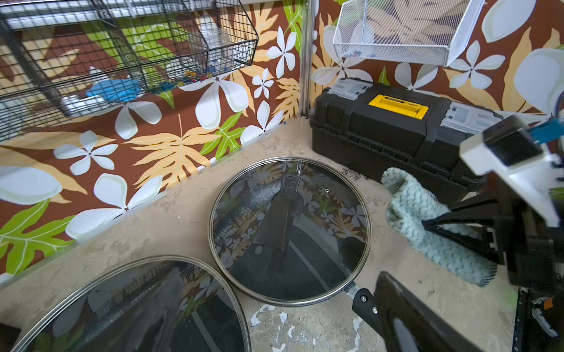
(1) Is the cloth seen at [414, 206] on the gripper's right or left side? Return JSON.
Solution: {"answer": "right"}
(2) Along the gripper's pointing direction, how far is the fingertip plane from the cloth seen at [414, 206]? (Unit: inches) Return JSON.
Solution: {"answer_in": 5.5}
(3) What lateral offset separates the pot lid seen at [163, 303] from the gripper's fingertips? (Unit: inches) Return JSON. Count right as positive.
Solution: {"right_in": -1.9}
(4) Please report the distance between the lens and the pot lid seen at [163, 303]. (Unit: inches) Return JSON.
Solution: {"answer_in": 3.2}
